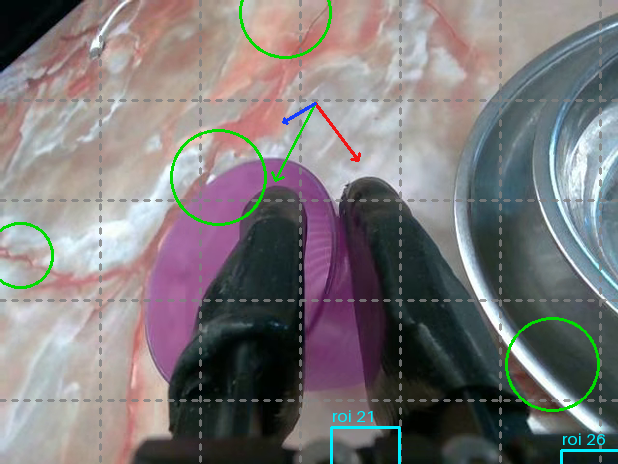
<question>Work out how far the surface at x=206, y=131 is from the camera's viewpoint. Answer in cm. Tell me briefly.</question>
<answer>The surface at x=206, y=131 has a depth from the camera of 28.8 cm.</answer>
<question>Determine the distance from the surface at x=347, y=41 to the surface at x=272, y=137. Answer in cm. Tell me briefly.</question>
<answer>Taking depth into account, the surface at x=347, y=41 and the surface at x=272, y=137 are 9.1 cm apart.</answer>
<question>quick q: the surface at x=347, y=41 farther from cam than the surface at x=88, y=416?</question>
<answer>yes</answer>
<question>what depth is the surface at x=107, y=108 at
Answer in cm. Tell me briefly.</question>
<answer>The surface at x=107, y=108 lies at roughly 37.0 cm from the camera.</answer>
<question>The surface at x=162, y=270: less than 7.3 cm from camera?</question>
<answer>no</answer>
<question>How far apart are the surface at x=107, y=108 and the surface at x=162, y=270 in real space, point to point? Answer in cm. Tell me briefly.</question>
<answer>The Euclidean distance from the surface at x=107, y=108 to the surface at x=162, y=270 measures 29.3 cm.</answer>
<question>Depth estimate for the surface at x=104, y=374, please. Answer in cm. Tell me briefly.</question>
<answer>The surface at x=104, y=374 sits 21.0 cm from the camera.</answer>
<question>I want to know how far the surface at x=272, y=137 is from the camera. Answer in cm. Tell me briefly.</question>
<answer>Measured from the camera, the surface at x=272, y=137 is 25.4 cm away.</answer>
